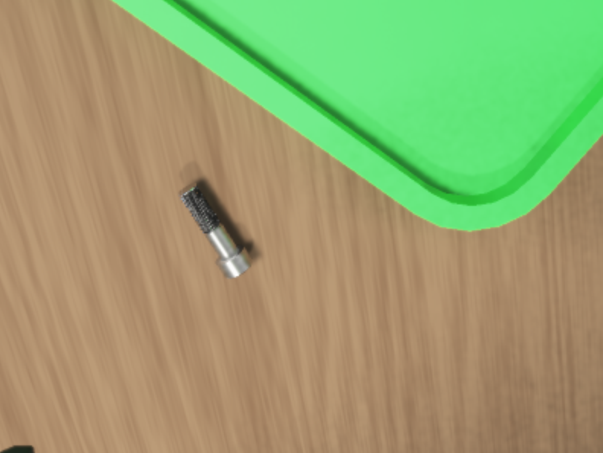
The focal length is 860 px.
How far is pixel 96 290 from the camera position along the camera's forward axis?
25.0cm

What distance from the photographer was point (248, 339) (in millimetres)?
258

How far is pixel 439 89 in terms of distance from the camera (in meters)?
0.228

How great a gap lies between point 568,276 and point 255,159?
10.1cm

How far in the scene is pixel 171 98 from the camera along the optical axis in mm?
229

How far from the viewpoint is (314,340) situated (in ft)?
0.852

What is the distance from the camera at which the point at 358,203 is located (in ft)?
0.798

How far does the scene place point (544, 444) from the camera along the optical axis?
27.9 cm

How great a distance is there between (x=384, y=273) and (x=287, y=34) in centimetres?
7.6

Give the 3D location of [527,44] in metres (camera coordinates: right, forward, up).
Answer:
(0.060, 0.225, 0.048)

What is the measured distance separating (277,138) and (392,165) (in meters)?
0.032

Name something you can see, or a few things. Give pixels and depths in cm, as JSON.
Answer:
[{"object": "bolt", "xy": [216, 234], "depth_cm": 23.7}]

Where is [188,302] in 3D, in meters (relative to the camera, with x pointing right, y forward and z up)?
(-0.033, 0.253, -0.022)

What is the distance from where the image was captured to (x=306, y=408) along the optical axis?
269 millimetres
